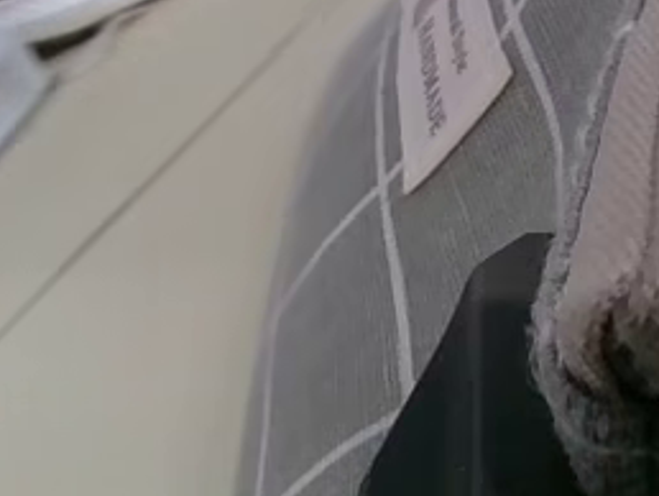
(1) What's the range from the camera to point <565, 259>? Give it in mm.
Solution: It's 64mm away.
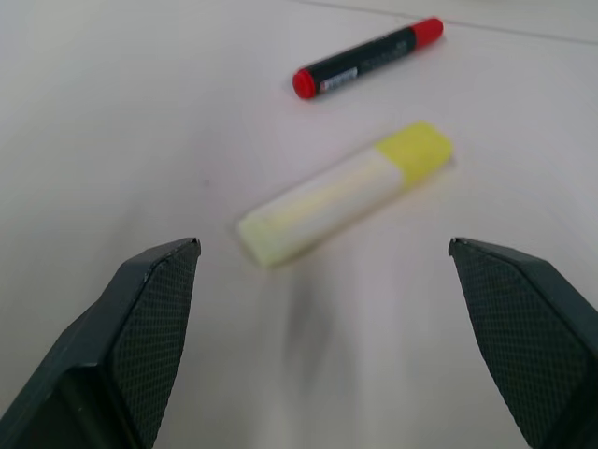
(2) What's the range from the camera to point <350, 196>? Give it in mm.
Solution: It's 159mm away.
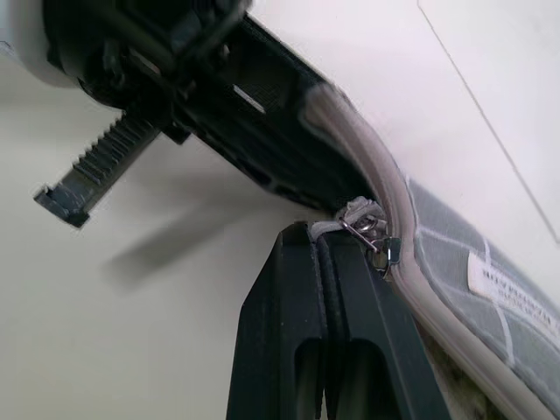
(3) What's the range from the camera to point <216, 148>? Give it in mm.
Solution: It's 118mm away.
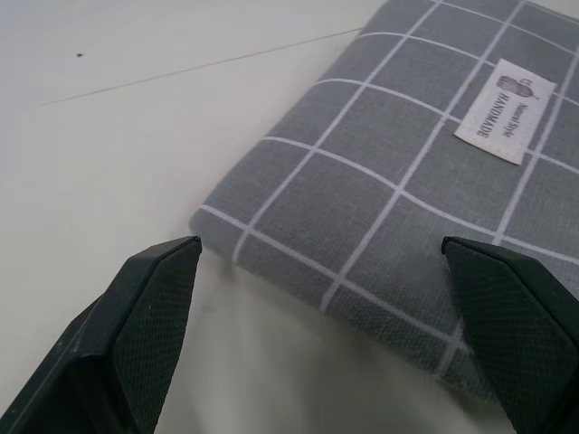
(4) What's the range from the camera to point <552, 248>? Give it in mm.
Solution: It's 110mm away.
